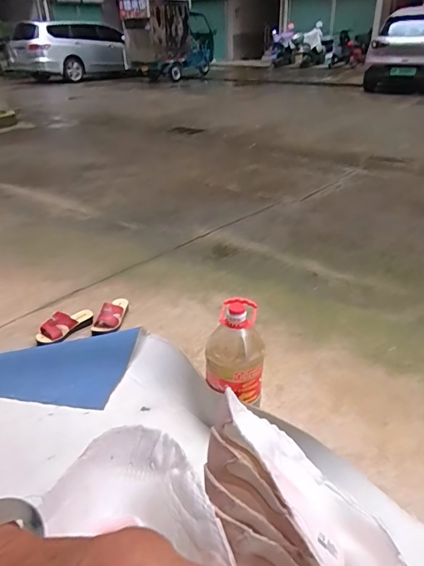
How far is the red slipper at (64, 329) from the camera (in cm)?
152.2
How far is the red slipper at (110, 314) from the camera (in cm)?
160.4
